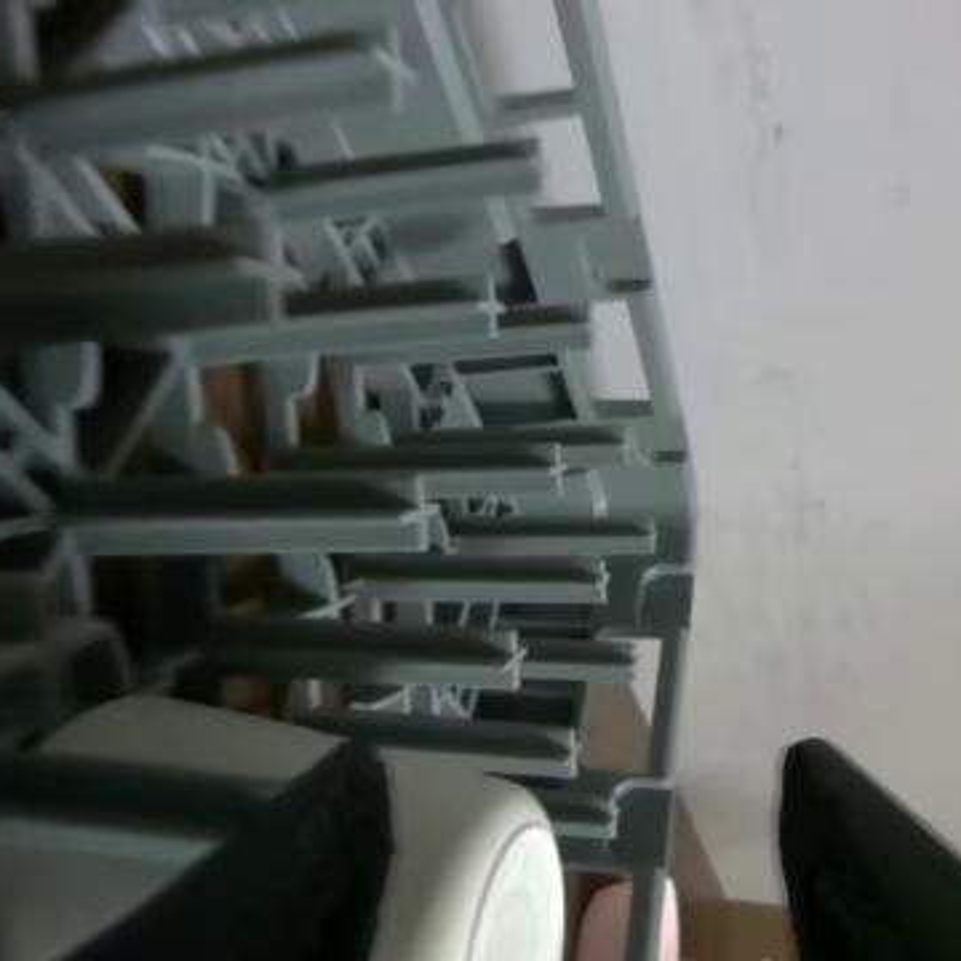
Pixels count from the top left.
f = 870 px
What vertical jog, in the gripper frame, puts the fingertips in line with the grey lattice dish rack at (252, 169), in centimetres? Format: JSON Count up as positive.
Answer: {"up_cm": 4.6}
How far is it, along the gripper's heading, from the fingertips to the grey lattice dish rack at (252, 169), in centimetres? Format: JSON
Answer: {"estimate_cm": 16.5}
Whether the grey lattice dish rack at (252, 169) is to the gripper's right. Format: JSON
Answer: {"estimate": false}
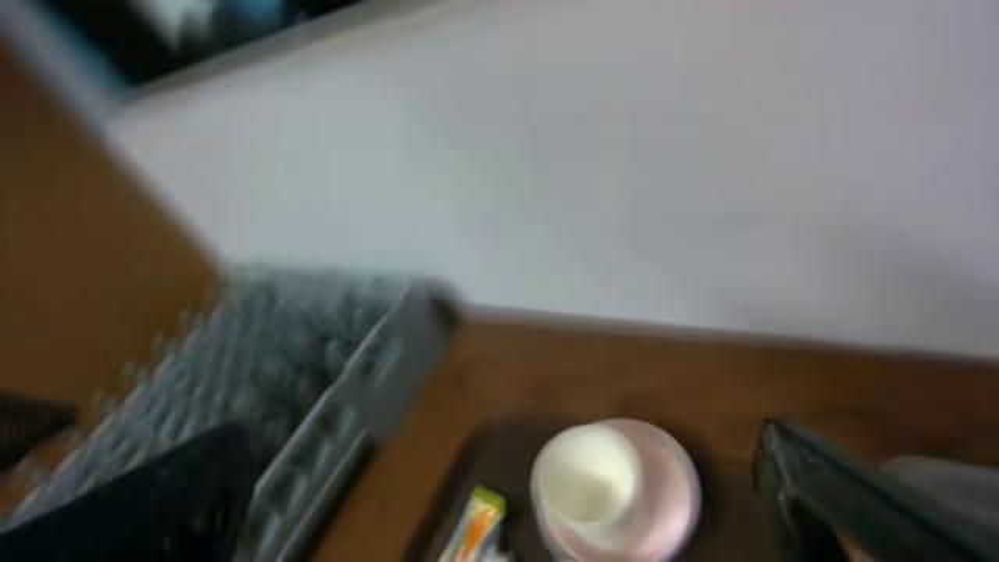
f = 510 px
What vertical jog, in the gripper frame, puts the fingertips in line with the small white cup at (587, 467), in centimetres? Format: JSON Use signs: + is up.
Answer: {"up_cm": -21.6}
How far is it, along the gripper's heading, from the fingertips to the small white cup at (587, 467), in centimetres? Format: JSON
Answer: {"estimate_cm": 21.6}
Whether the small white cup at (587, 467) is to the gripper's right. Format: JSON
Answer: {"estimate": true}
